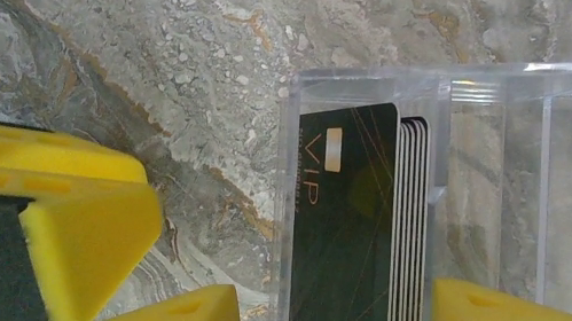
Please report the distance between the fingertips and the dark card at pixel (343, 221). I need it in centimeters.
1.7 cm

